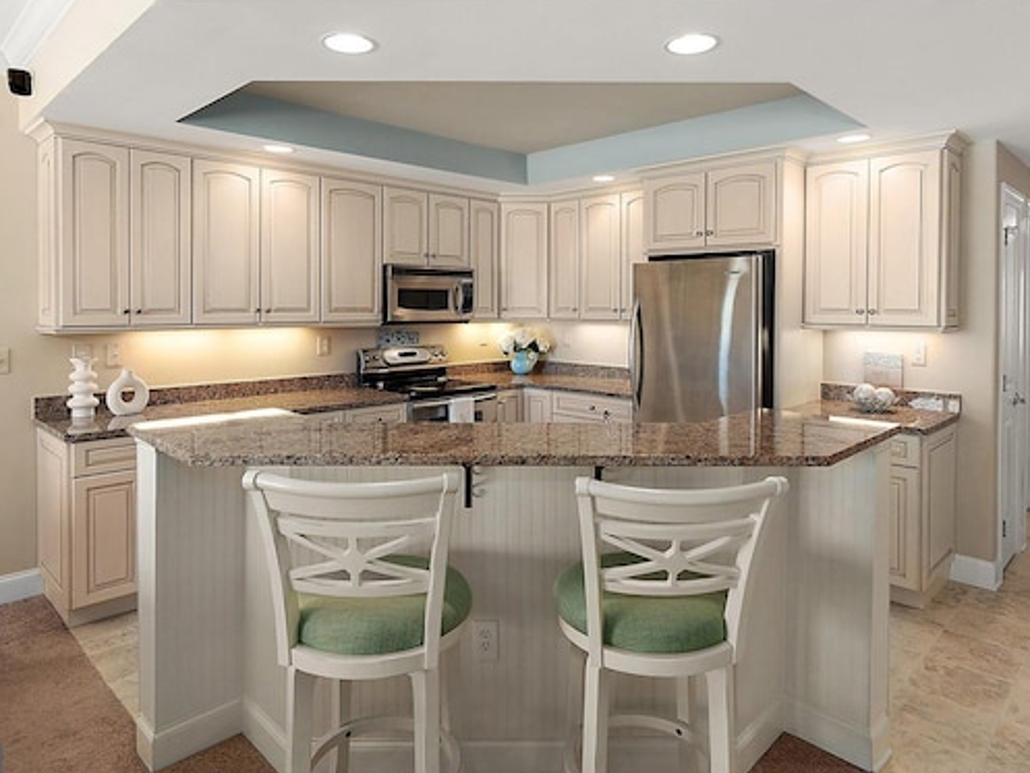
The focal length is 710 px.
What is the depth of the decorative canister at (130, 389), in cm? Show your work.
Opposite edges: (126, 368), (126, 416)
True span ≈ 24.2 cm
Apparent span = 416 − 368 = 48 px
Distance from the camera = focal length × true span ÷ apparent span = 710 × 24.2 ÷ 48 = 358.0 cm
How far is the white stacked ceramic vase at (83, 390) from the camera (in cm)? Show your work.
Opposite edges: (81, 356), (80, 423)
True span ≈ 32.7 cm
Apparent span = √((81 − 80)² + (423 − 356)²) = 67 px
Distance from the camera = focal length × true span ÷ apparent span = 710 × 32.7 ÷ 67 = 346.5 cm
